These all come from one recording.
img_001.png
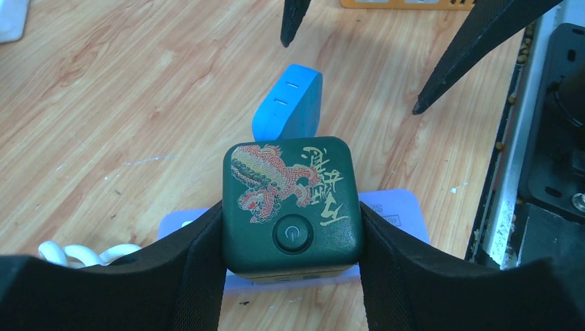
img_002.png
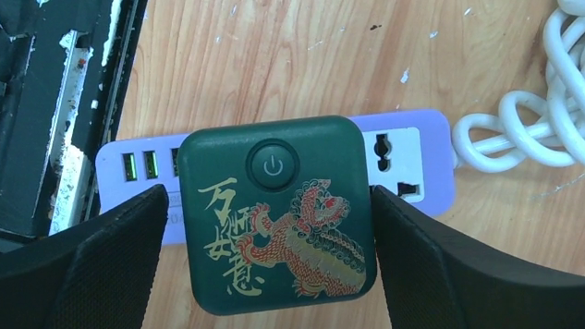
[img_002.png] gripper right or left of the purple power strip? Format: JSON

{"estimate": "right"}

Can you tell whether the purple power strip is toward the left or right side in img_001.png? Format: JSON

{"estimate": "right"}

